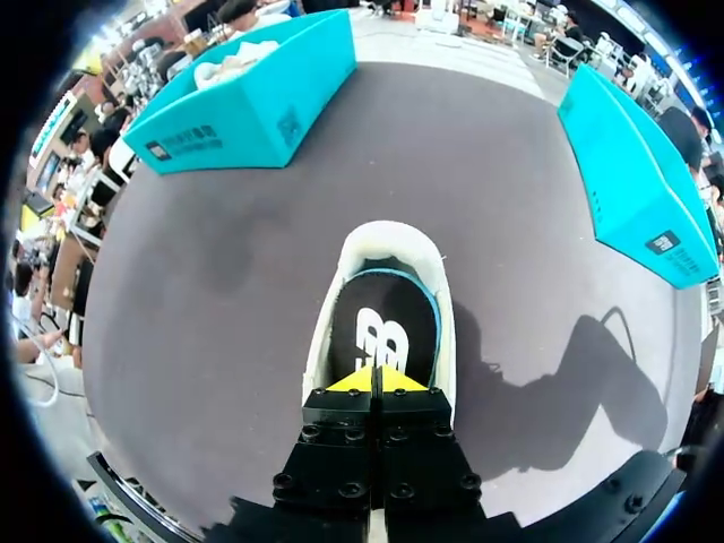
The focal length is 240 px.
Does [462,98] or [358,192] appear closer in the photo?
[358,192]

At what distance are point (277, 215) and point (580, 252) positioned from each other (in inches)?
14.03

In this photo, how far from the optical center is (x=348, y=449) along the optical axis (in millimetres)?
61

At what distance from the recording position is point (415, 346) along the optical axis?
4.32 inches

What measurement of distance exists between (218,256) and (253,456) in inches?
8.95

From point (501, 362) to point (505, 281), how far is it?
0.077 m

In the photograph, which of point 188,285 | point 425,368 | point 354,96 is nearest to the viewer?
point 425,368

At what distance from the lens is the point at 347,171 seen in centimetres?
25.0

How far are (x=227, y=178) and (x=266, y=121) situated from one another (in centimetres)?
12.4

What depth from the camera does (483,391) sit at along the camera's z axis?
180mm

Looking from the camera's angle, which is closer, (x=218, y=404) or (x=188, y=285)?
(x=218, y=404)

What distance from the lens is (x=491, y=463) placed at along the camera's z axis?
158mm

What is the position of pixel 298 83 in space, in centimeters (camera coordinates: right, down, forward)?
(-9.6, -23.5, 20.3)

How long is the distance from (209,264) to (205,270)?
1.0 centimetres

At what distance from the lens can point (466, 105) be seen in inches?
10.94

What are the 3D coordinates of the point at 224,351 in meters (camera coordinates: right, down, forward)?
(-0.160, 0.076, 0.203)

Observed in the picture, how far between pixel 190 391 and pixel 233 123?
0.309m

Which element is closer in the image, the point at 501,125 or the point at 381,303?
the point at 381,303

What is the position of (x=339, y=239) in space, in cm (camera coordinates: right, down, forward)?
(-3.7, -3.8, 22.7)

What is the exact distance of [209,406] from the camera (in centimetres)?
18.6

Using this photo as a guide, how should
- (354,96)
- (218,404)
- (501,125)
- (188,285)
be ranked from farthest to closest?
(354,96) → (501,125) → (188,285) → (218,404)

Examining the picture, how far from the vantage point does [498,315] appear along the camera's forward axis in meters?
0.198

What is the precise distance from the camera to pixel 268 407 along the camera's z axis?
18.6 centimetres
